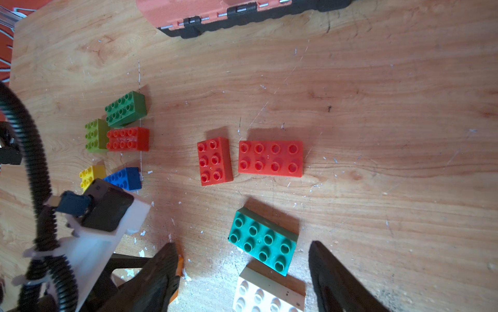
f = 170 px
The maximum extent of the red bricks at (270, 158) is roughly 6.3 cm.
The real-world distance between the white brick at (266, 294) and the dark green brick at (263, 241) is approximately 4.4 cm.
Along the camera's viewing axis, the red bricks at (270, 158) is 17.1 cm out.
